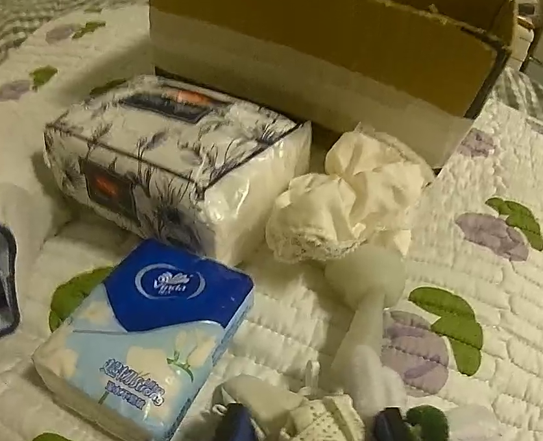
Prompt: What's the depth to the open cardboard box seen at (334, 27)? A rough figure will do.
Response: Its depth is about 19 cm.

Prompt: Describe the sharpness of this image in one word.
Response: Soft

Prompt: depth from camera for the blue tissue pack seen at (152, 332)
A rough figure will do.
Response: That's 12 cm.

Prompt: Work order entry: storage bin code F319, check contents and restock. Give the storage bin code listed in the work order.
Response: Bin code F319

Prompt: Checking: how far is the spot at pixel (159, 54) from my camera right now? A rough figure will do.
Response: I'd estimate 26 cm.

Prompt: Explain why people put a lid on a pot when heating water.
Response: A lid keeps the heat in, so the water boils sooner.

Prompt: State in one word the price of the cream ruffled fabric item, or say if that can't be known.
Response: Unknown

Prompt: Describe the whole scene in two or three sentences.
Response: Two packs, one blue and one white with a dark floral pattern, lie on a white quilted cover decorated with purple and green shapes. A cream ruffled fabric item sits beside them, in front of a cardboard box. More pale and patterned items are partly visible along the bottom edge.

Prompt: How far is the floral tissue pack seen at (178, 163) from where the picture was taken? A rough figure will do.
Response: Close to 15 cm.

